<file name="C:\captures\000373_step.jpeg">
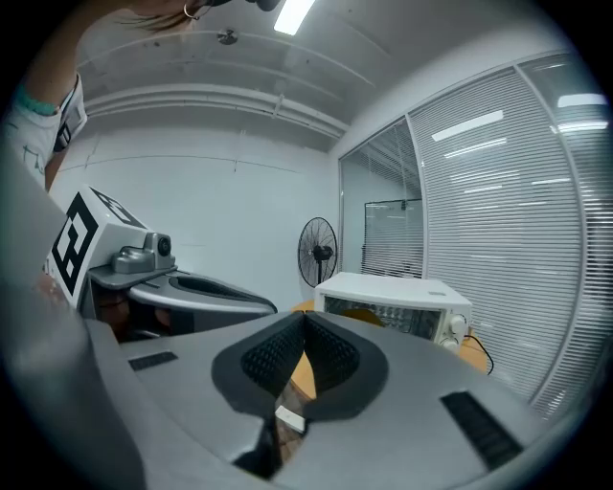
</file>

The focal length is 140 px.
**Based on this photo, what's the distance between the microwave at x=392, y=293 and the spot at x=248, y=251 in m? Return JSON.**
{"estimate_m": 1.65}

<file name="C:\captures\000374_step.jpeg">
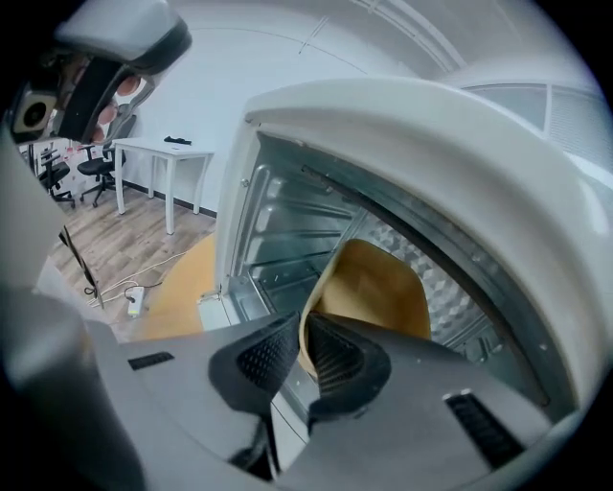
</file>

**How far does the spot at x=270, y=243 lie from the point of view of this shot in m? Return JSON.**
{"estimate_m": 0.18}

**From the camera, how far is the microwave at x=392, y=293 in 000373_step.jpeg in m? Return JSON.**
{"estimate_m": 0.34}

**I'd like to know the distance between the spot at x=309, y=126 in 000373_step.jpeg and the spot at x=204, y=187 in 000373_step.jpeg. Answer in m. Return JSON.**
{"estimate_m": 1.58}

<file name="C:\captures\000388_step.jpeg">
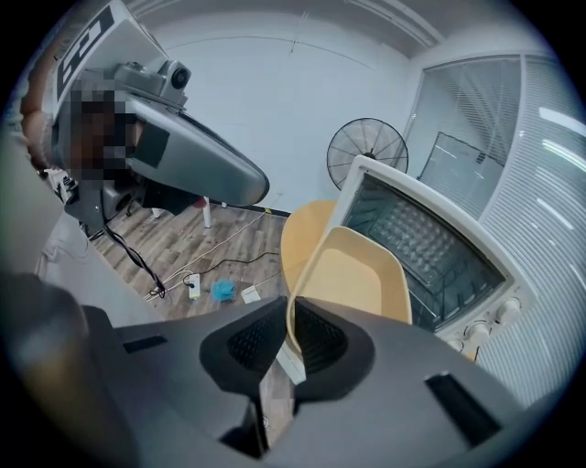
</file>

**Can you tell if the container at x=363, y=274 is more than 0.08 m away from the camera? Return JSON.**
{"estimate": true}

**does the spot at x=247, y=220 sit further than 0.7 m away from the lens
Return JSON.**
{"estimate": true}

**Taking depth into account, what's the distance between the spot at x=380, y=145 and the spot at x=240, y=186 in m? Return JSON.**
{"estimate_m": 1.49}

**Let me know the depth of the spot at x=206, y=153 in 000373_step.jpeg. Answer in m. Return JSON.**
{"estimate_m": 1.44}

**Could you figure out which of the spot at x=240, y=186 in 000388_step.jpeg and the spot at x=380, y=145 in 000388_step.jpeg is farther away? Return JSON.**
{"estimate": "spot at x=380, y=145 in 000388_step.jpeg"}

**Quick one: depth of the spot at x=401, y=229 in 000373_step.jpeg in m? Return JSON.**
{"estimate_m": 1.16}

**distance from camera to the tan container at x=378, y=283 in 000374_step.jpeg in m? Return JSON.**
{"estimate_m": 0.18}

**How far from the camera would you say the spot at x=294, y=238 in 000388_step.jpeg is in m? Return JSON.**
{"estimate_m": 0.42}

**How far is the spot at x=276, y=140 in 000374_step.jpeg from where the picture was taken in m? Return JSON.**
{"estimate_m": 0.09}

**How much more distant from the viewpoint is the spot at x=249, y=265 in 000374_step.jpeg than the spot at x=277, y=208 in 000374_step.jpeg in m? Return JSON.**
{"estimate_m": 0.03}

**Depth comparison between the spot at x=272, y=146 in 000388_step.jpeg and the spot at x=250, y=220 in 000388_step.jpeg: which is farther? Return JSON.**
{"estimate": "spot at x=250, y=220 in 000388_step.jpeg"}

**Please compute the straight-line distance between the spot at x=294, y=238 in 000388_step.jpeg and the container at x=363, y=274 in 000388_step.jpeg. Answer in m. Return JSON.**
{"estimate_m": 0.27}

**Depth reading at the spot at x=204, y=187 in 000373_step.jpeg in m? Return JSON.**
{"estimate_m": 1.46}

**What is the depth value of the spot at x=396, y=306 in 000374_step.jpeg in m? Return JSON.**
{"estimate_m": 0.16}

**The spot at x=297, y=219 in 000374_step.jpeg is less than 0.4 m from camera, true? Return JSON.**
{"estimate": true}

